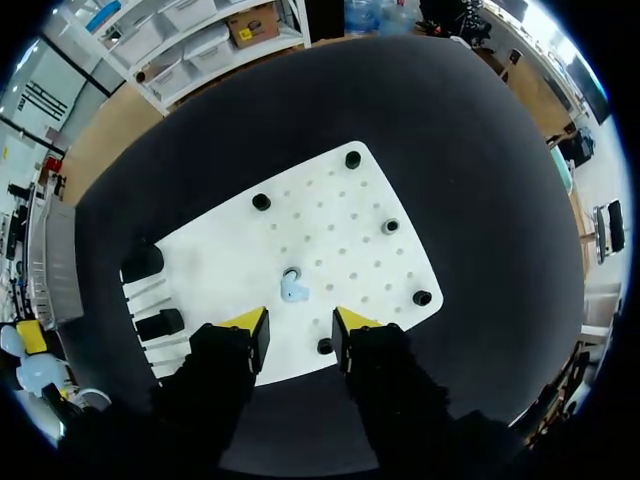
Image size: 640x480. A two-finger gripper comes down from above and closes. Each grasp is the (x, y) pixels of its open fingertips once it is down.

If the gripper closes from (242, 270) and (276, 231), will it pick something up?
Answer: No

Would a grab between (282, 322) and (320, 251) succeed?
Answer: Yes

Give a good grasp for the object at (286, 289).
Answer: [[274, 301], [313, 267]]

